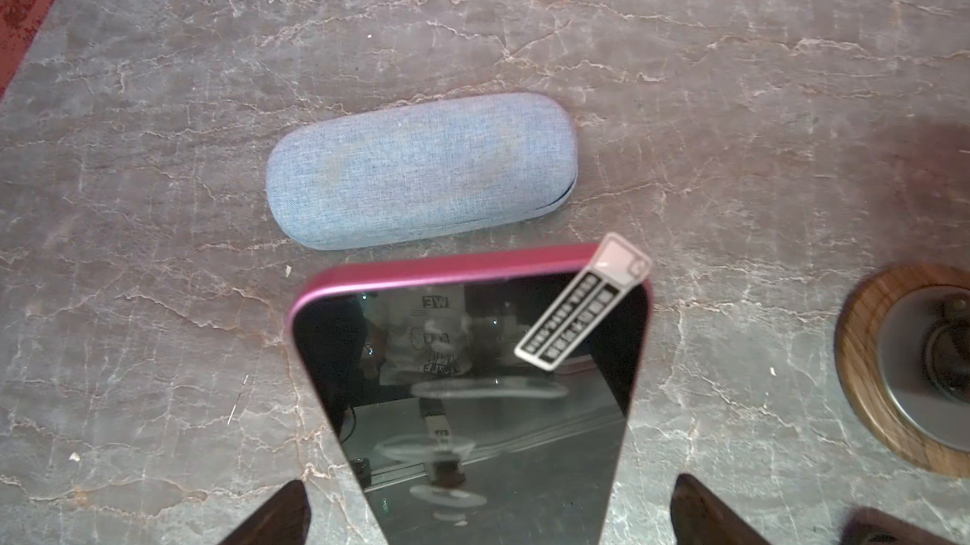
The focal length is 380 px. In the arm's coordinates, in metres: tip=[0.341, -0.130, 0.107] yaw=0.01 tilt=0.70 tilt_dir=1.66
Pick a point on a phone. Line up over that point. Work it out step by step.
Phone: pixel (481, 442)
Where the gripper would land: (489, 490)
Error right in the picture ~ -0.002 m
Error up in the picture ~ 0.014 m
Picture right, in the arm's axes = (cos(yaw), sin(yaw)) = (cos(0.01), sin(0.01)) = (1.000, 0.010)
Picture up, in the arm's axes = (-sin(yaw), cos(yaw)) = (-0.010, 1.000)
Move = error right * picture right + error up * picture up = -0.002 * (1.000, 0.010) + 0.014 * (-0.010, 1.000) = (-0.002, 0.014) m
Target = tip + move = (0.341, -0.130) + (-0.002, 0.014) = (0.339, -0.116) m
Distance to move = sqrt((-0.002)**2 + 0.014**2) = 0.014 m
Lined up already (within 0.02 m)? 0.014 < 0.02, so yes
